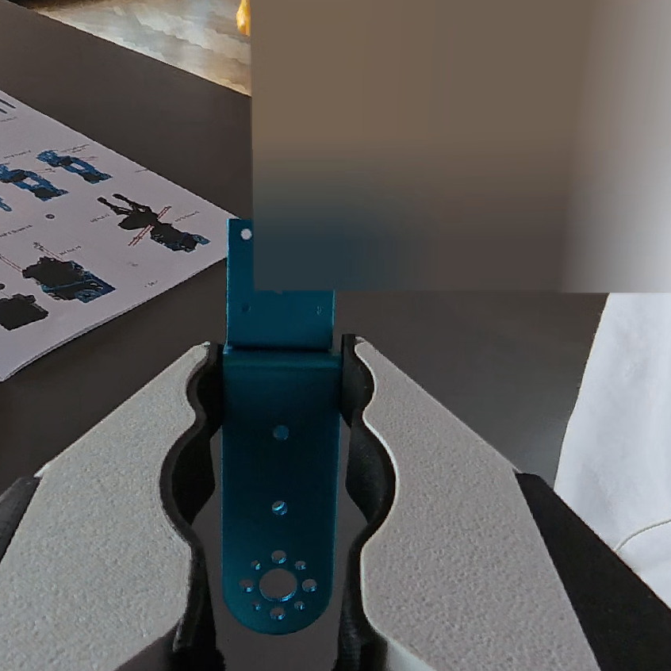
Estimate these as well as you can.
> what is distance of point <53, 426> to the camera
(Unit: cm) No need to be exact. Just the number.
26
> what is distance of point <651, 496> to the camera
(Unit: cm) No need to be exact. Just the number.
25
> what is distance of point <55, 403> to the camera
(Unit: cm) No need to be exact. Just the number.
27
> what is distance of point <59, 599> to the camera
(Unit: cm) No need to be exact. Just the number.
7
